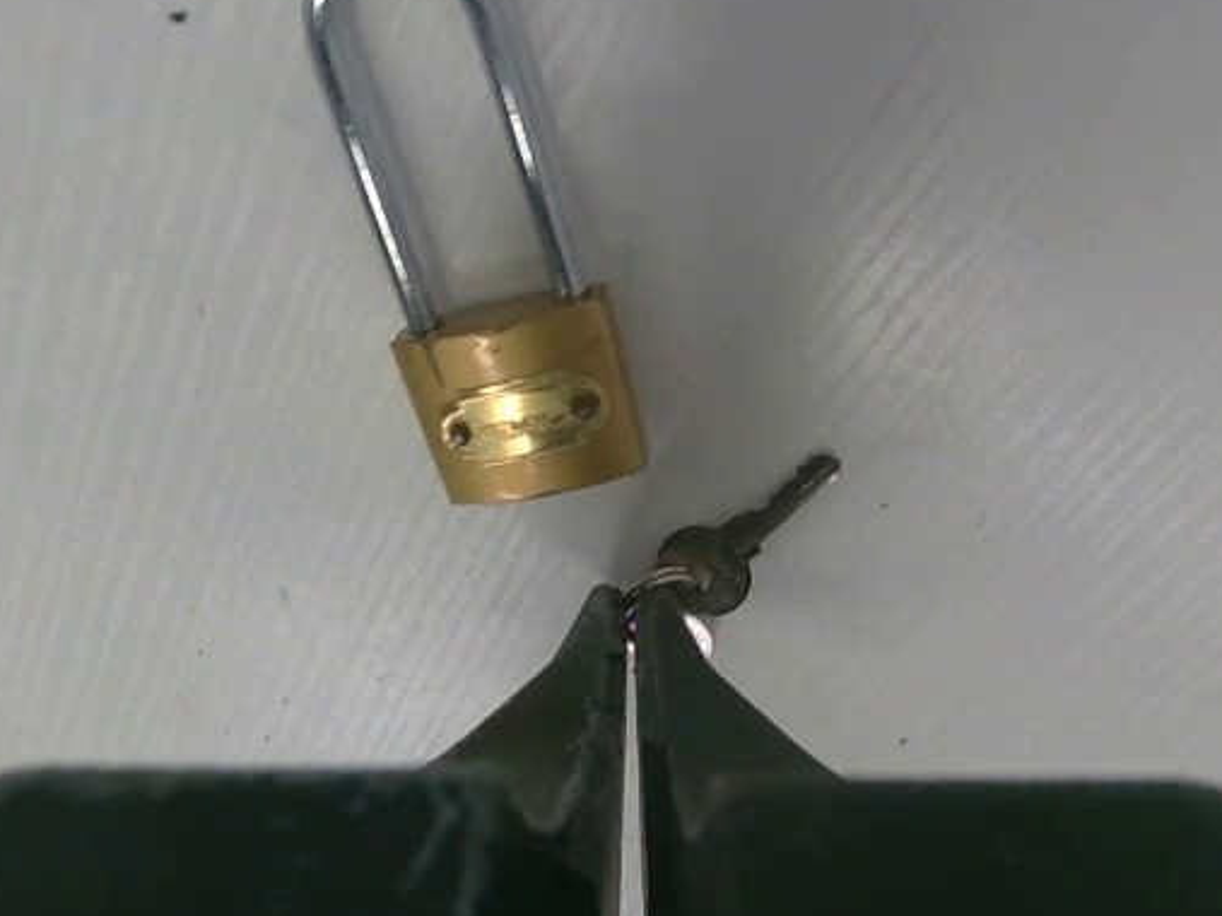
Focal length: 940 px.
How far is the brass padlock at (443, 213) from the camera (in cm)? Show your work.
Actual size ~ 2.5 cm
Opposite edges: (377, 233), (558, 181)
Size in pixels = sqrt((558 - 377)**2 + (233 - 181)**2) = 188 px
Depth = focal length * actual size / size in pixels = 940 * 2.5 / 188 = 12.5 cm
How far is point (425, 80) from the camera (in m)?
0.12
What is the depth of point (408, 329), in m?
0.13
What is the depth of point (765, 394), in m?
0.14
